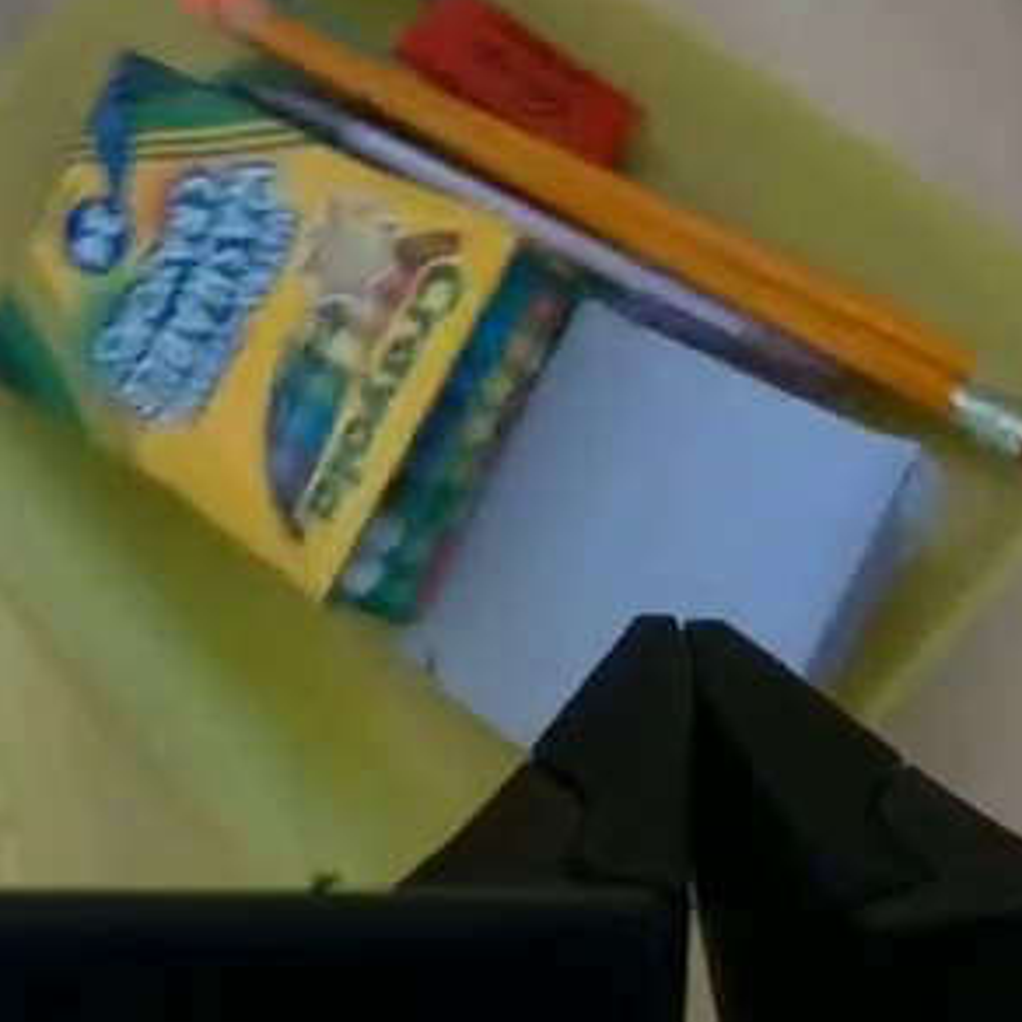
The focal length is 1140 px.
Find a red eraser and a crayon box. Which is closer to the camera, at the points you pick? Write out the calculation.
Red eraser: at (512, 68), depth ≈ 22.6 cm
Crayon box: at (288, 320), depth ≈ 19.7 cm
Compare the depths: 19.7 < 22.6
Answer: crayon box
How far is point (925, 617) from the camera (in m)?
0.193
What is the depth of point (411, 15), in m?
0.244
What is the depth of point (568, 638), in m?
0.203
